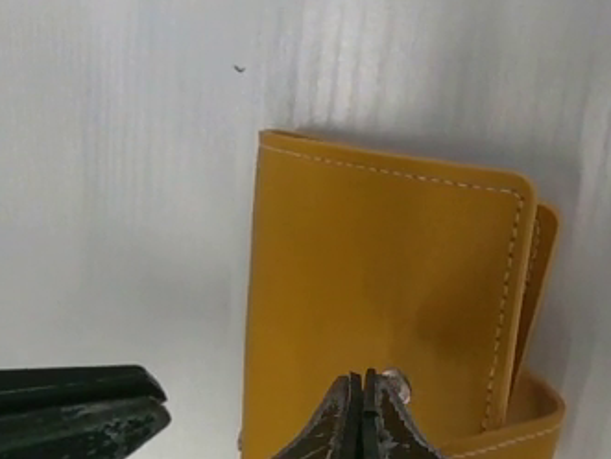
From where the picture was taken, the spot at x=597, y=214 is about 15.2cm away.
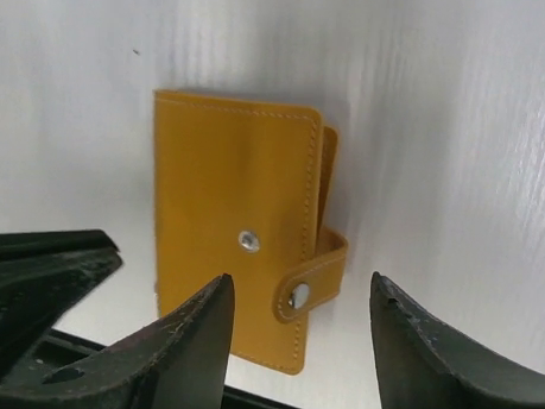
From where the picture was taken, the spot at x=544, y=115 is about 14.8cm away.
